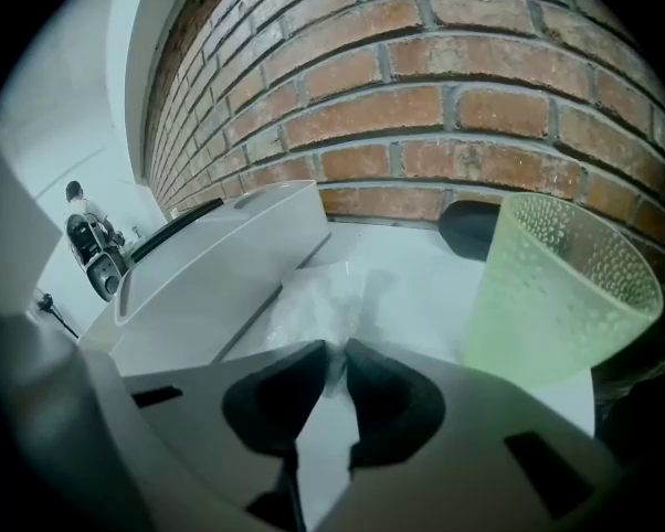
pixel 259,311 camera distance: 15.9 centimetres
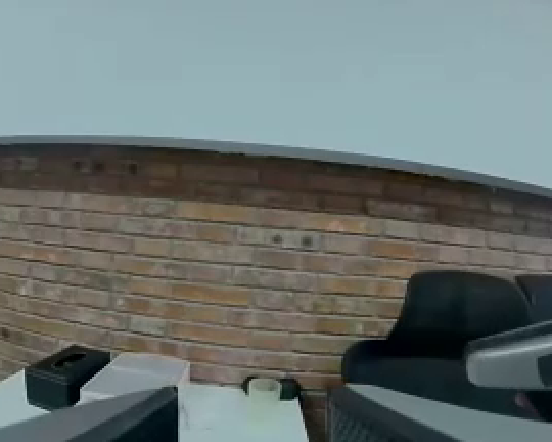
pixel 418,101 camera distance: 75.8 centimetres
